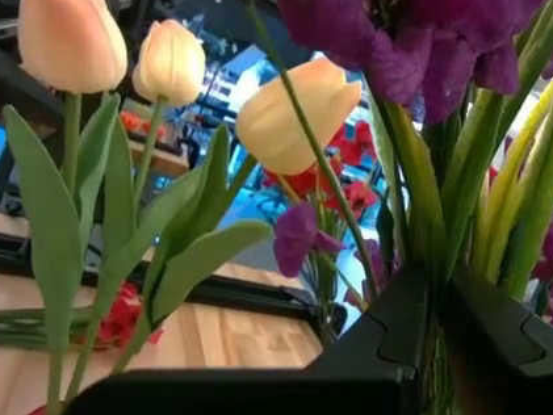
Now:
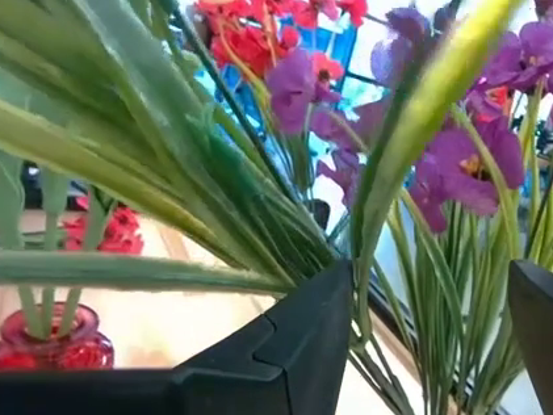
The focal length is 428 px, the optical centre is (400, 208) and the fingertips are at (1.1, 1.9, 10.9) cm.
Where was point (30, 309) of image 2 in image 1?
[53, 405]
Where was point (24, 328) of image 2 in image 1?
out of view
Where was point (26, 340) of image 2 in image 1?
out of view
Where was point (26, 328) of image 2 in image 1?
out of view
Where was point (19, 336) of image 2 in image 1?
out of view
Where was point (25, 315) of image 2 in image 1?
[47, 412]
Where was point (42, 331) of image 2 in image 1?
out of view
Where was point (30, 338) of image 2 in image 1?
out of view
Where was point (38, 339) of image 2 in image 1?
out of view
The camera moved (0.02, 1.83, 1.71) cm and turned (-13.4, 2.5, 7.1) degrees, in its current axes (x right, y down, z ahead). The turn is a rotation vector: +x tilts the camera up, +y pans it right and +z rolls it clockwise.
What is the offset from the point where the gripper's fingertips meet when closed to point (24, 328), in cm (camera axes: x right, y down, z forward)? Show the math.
Same point in image 1: out of view, so can't triangulate
Estimated depth ≈ 18.8 cm
Right of the camera ≈ -16.8 cm
Down from the camera ≈ 5.4 cm
Offset = (right, down, depth) − fingertips = (-16.8, 5.4, 18.8) − (1.1, 1.9, 10.9) = (-17.9, 3.5, 7.9) cm
Is that point where the fingertips would close? no
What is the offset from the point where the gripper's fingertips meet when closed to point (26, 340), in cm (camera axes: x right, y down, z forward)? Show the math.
Same point in image 1: out of view, so can't triangulate
Estimated depth ≈ 18.6 cm
Right of the camera ≈ -16.5 cm
Down from the camera ≈ 5.8 cm
Offset = (right, down, depth) − fingertips = (-16.5, 5.8, 18.6) − (1.1, 1.9, 10.9) = (-17.6, 3.9, 7.7) cm
Is that point where the fingertips would close? no
